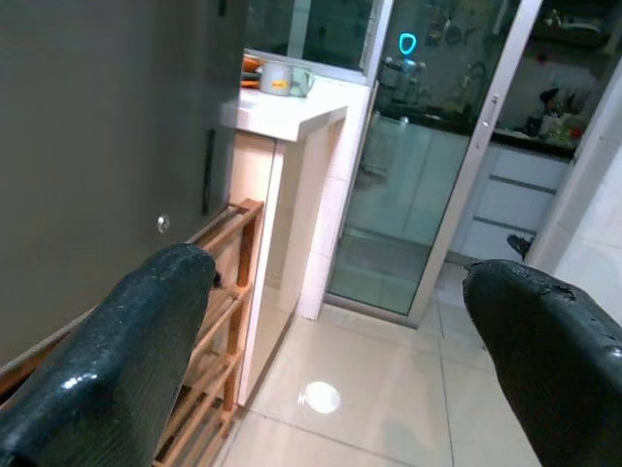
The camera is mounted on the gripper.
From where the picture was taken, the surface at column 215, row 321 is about 74 cm away.
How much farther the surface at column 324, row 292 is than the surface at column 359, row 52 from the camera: 24 cm.
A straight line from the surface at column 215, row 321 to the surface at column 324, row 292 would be 69 cm long.
